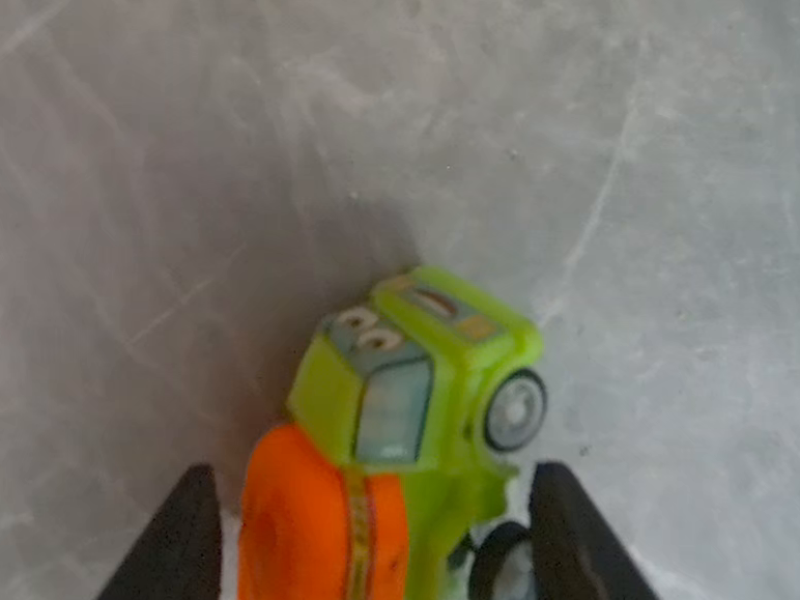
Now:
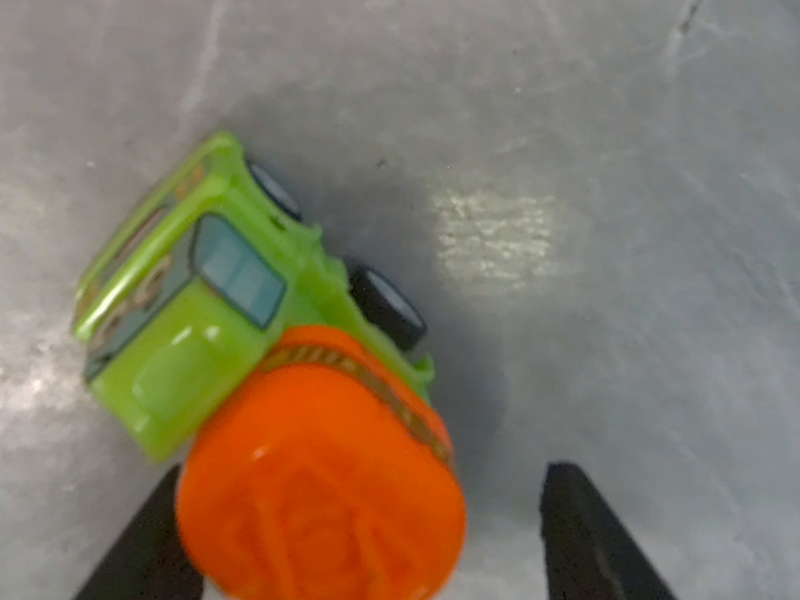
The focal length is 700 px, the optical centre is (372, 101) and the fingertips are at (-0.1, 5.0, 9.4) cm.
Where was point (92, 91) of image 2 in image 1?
[516, 241]
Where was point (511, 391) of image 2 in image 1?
[721, 488]
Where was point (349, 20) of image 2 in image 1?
[678, 208]
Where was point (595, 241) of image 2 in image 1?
[787, 382]
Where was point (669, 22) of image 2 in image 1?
out of view
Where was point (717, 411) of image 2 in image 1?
out of view
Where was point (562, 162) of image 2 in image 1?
[779, 324]
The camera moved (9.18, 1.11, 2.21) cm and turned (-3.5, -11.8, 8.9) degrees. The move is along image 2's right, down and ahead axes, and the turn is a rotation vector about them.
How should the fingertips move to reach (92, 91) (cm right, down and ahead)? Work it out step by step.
Same point in image 1: (516, 241)
Lens distortion: small
With the camera's turn undone = (516, 241) rotated by (3.5, 11.8, -8.9) degrees = (691, 168)
Disparity in x = 691 - 92 = 599 px
Pixels from centre = 691 - 372 = 319 px
Depth = (focal length * move right - pixels from centre * move ahead) / disparity = (700 * 9.18 - 319 * 2.21) / 599 = (6426 - 704.99) / 599 = 5721.01 / 599 = 9.6 cm
Right of the camera = (x - centre x) * depth / focal length = (92 - 372) * 9.6 / 700 = -3.8 cm
Down from the camera = (y - centre y) * depth / focal length = (91 - 101) * 9.6 / 700 = -0.1 cm
From the fingertips = (right, down, depth) - fingertips = (-3.8, -0.1, 9.6) - (-0.1, 5.0, 9.4) = (-3.7, -5.1, 0.2) cm
Between the fingers? no
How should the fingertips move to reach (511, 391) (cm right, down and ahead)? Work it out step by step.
Same point in image 1: (721, 488)
Lens distortion: small
With the camera's turn undone = (721, 488) rotated by (3.5, 11.8, -8.9) degrees = (972, 409)
Disparity in x = 972 - 511 = 461 px
Pixels from centre = 972 - 372 = 600 px
Depth = (focal length * move right - pixels from centre * move ahead) / disparity = (700 * 9.18 - 600 * 2.21) / 461 = (6426 - 1326) / 461 = 5100 / 461 = 11.1 cm
Right of the camera: about 2.2 cm
Down from the camera: about 4.3 cm
From the fingertips = (right, down, depth) - fingertips = (2.2, 4.3, 11.1) - (-0.1, 5.0, 9.4) = (2.3, -0.7, 1.7) cm
Between the fingers? no
